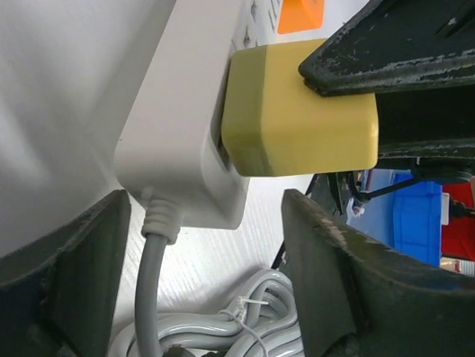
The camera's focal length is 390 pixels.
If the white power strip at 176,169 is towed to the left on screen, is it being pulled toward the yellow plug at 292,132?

No

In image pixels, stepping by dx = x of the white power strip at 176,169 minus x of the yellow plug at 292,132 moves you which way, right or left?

Left

